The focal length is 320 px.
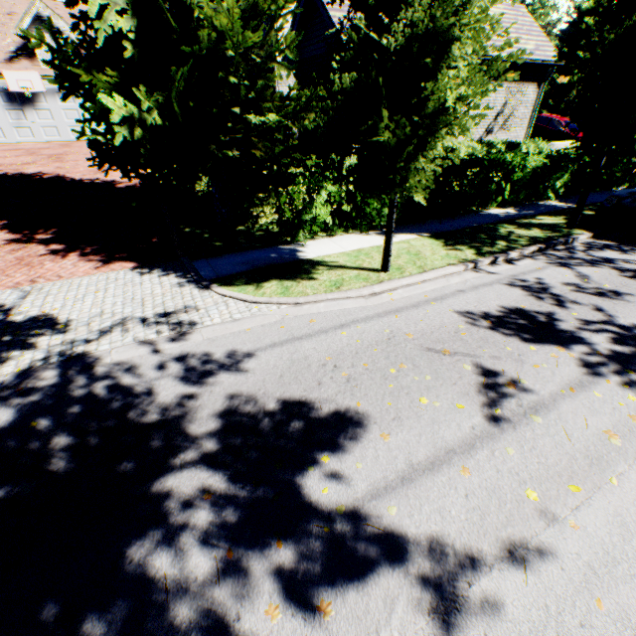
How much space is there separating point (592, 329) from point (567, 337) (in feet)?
2.03

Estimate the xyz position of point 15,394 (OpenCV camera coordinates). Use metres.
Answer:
(-4.04, 1.02, 4.25)

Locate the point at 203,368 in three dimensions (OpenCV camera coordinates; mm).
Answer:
(-1688, 738, 4676)

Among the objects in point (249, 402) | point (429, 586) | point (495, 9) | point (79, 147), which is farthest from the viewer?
point (79, 147)

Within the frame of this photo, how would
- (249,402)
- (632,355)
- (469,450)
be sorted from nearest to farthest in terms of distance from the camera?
(469,450), (249,402), (632,355)

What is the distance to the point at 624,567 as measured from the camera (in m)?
2.64

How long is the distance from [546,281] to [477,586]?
659 cm

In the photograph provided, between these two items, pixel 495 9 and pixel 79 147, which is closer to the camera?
pixel 495 9

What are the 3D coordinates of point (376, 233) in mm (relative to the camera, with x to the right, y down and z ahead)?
(1745, -2551, 9547)

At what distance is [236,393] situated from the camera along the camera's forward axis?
4270 mm

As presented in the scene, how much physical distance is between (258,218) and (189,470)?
833cm

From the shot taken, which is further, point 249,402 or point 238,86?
point 238,86

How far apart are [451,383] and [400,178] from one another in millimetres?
3540

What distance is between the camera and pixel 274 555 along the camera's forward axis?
107 inches

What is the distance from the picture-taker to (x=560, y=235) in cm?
933

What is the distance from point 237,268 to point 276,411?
435 cm

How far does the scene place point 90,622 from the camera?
2.36 meters

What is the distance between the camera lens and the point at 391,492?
3.16 meters

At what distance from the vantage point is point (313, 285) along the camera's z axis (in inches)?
263

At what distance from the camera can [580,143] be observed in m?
8.84

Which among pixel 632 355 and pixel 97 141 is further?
pixel 97 141

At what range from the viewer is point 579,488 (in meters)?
3.16

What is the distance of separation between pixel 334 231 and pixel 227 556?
8396mm
